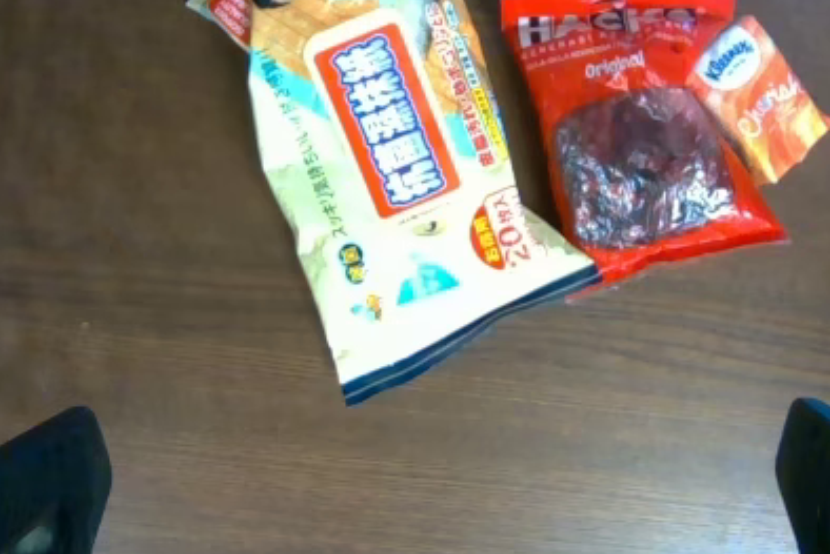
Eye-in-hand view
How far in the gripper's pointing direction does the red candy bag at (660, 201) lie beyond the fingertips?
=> Approx. 22.2 cm
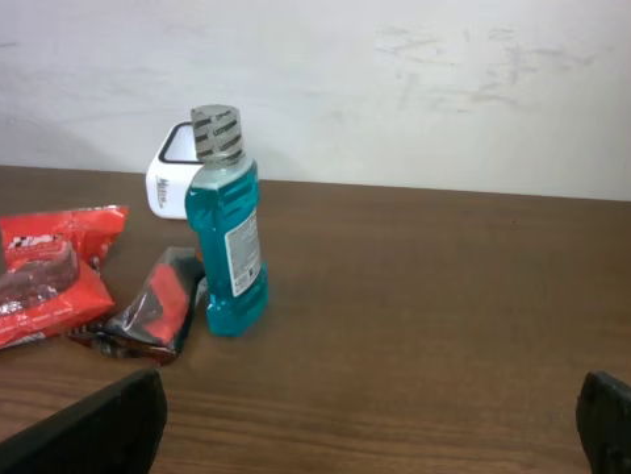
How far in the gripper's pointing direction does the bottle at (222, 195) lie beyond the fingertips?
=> Approx. 20.0 cm
